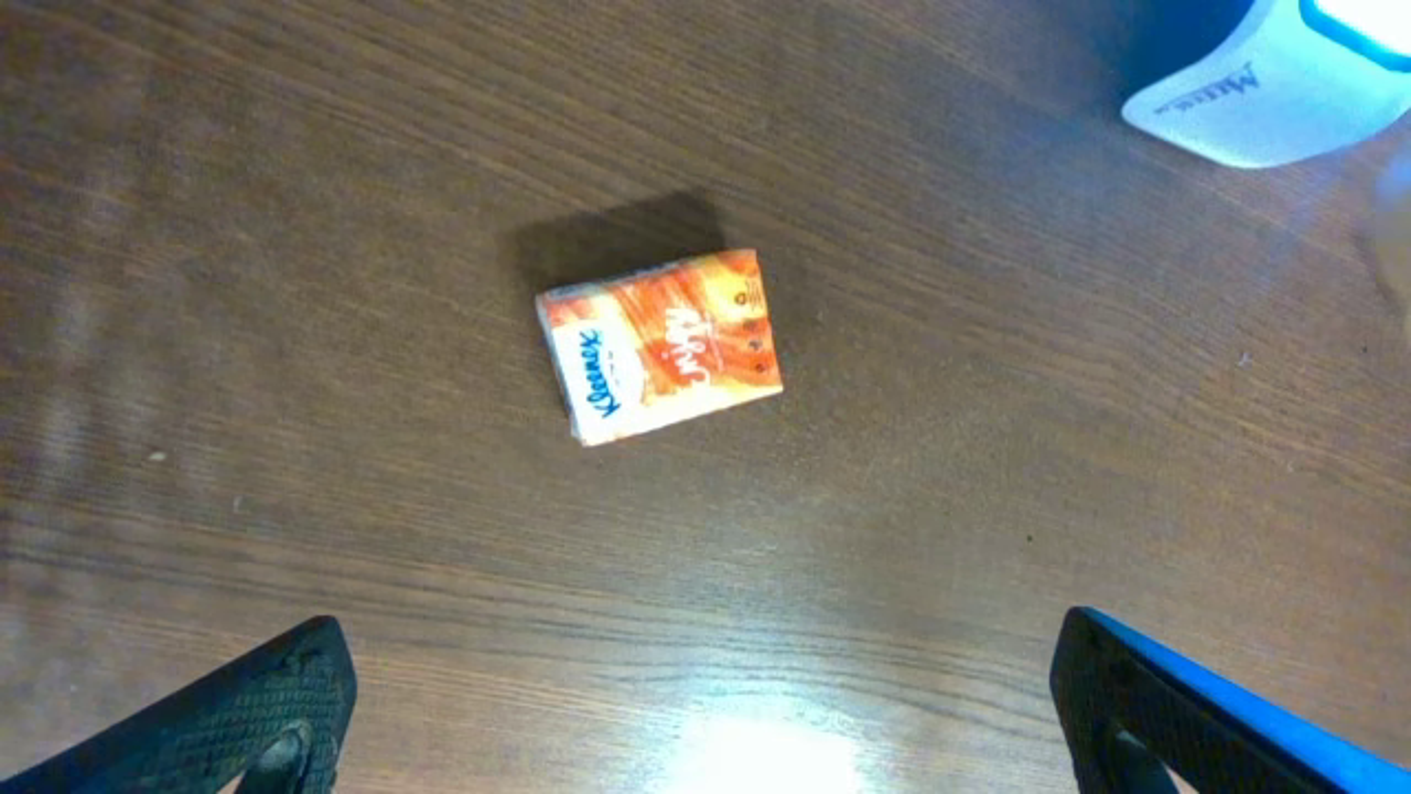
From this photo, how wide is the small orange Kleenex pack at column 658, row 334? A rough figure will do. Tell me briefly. 51 mm
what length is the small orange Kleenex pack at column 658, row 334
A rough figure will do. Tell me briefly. Roughly 73 mm.
